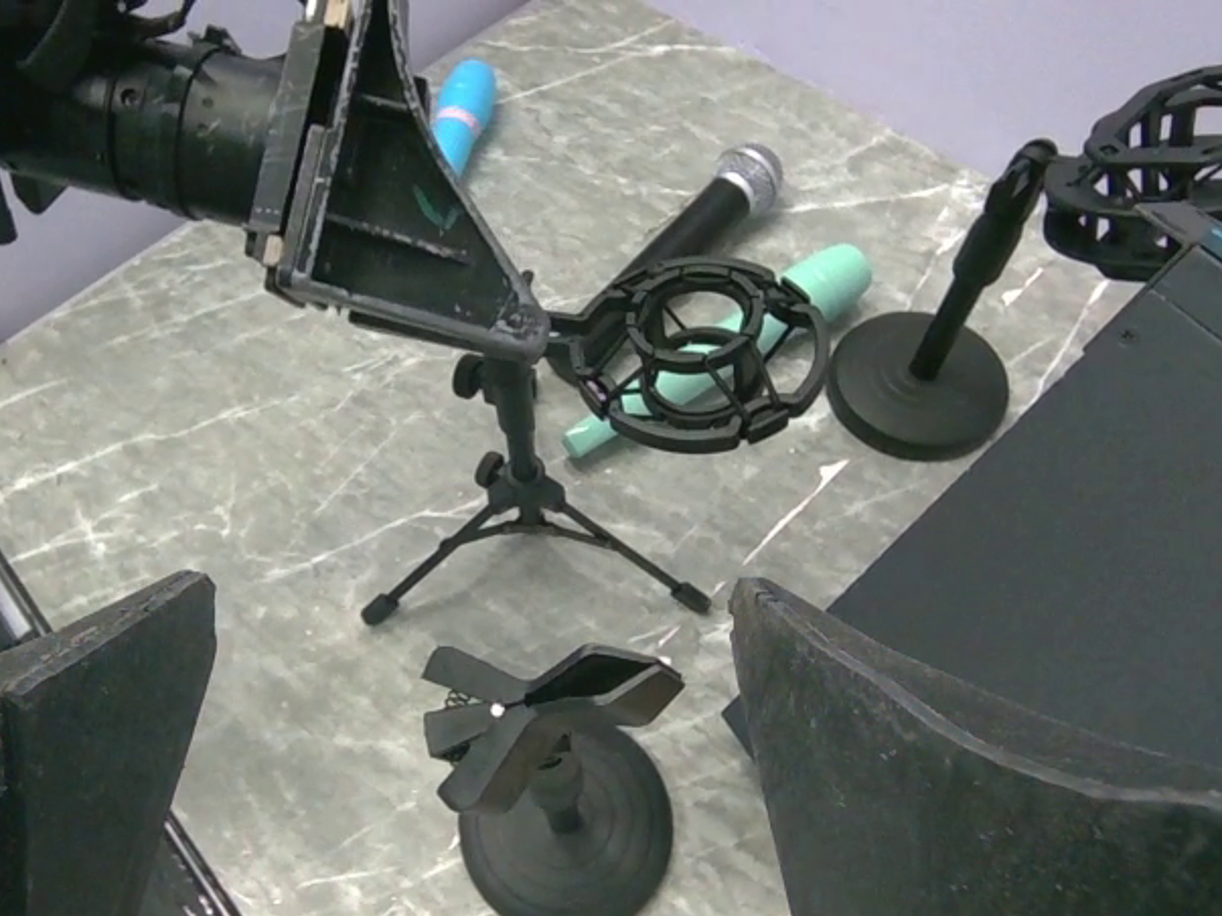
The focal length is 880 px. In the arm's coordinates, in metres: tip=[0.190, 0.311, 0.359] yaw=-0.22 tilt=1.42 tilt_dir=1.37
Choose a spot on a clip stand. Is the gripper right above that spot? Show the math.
Clip stand: at (554, 795)
Spot straight below the gripper: (575, 874)
Gap right in the image ≈ -0.001 m
Gap up in the image ≈ 0.012 m
Image right, in the arm's axes = (cos(yaw), sin(yaw)) = (cos(-0.22), sin(-0.22)) = (0.976, -0.218)
Image up, in the arm's axes = (-sin(yaw), cos(yaw)) = (0.218, 0.976)
Move = gap right · image right + gap up · image up = -0.001 · (0.976, -0.218) + 0.012 · (0.218, 0.976) = (0.002, 0.012) m
Target = tip + move = (0.190, 0.311) + (0.002, 0.012) = (0.192, 0.323) m
Distance to move = √(0.002² + 0.012²) = 0.012 m
Lined up (within 0.02 m)? 0.012 < 0.02, so yes
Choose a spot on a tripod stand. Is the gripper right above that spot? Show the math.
Tripod stand: at (525, 495)
Spot straight below the gripper: (575, 874)
Gap right in the image ≈ -0.018 m
Gap up in the image ≈ 0.191 m
Image right, in the arm's axes = (cos(yaw), sin(yaw)) = (cos(-0.22), sin(-0.22)) = (0.976, -0.218)
Image up, in the arm's axes = (-sin(yaw), cos(yaw)) = (0.218, 0.976)
Move = gap right · image right + gap up · image up = -0.018 · (0.976, -0.218) + 0.191 · (0.218, 0.976) = (0.024, 0.190) m
Target = tip + move = (0.190, 0.311) + (0.024, 0.190) = (0.214, 0.501) m
Distance to move = √(0.024² + 0.190²) = 0.192 m
Lined up (within 0.02 m)? 0.192 ≥ 0.02, so no
